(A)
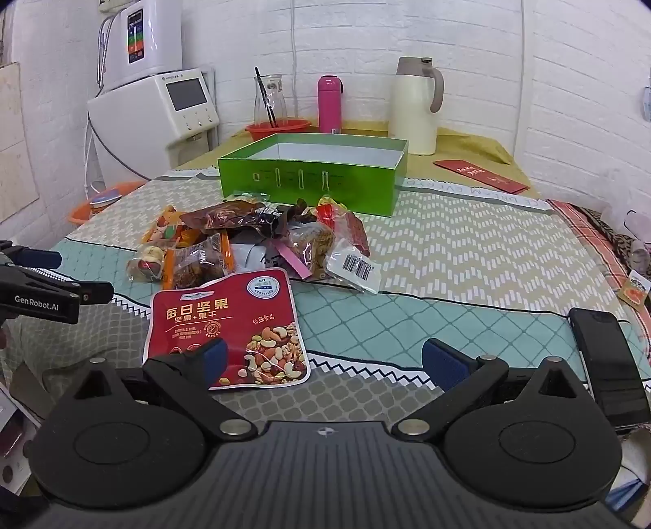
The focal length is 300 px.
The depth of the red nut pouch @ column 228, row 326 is 21.8 centimetres.
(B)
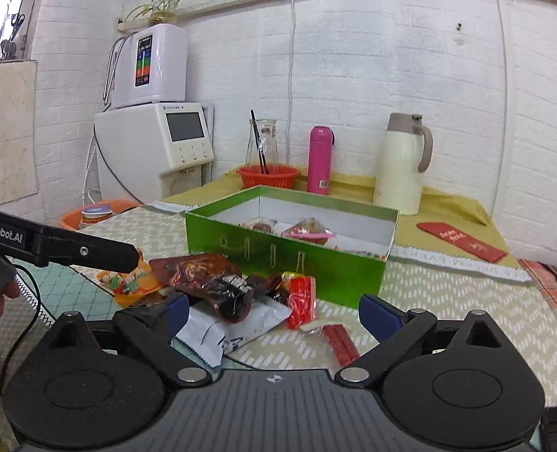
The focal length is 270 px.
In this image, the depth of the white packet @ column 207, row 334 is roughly 22.1 centimetres.
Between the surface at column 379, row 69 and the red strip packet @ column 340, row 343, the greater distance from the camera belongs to the surface at column 379, row 69.
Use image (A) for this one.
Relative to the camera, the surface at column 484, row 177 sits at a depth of 56.5 centimetres.
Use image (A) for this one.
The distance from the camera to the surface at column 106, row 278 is 30.0 centimetres.
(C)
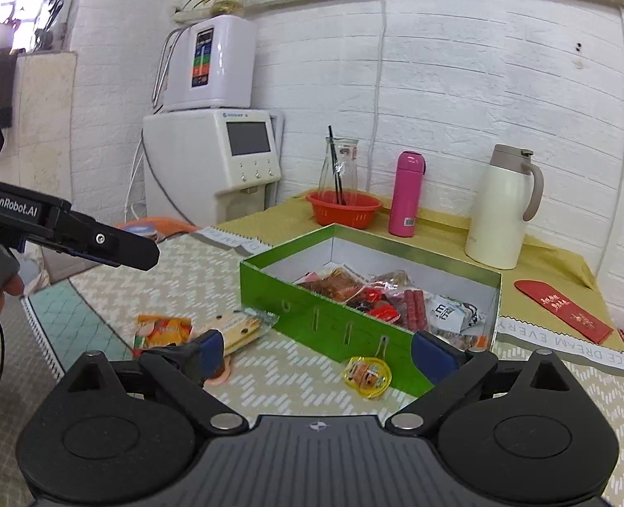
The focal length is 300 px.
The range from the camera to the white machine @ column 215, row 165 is 74.2 centimetres.
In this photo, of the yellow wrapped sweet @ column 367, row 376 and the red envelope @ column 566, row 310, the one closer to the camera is the yellow wrapped sweet.
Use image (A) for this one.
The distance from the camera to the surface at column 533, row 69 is 56.5 centimetres.
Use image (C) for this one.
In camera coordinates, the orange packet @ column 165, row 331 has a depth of 27.9 centimetres.
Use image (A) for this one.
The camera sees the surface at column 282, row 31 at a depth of 70.3 centimetres.
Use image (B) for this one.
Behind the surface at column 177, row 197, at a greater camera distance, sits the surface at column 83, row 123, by 17.2 centimetres.
